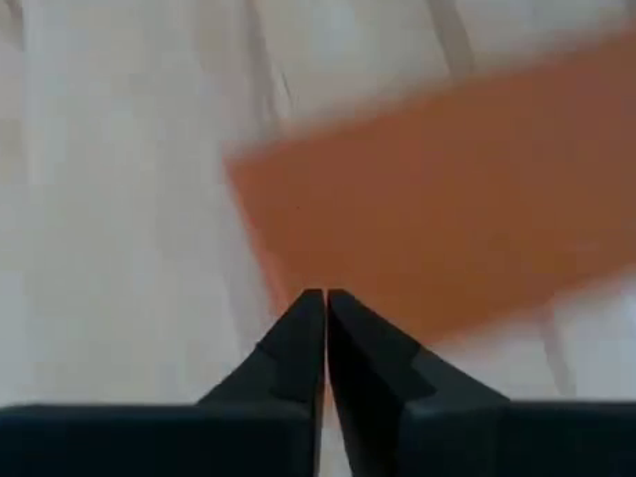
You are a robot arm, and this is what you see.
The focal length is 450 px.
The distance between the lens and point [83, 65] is 8.6 in.
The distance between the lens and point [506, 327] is 8.4 in.
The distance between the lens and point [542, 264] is 8.7 in.
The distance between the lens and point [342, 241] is 8.2 in.
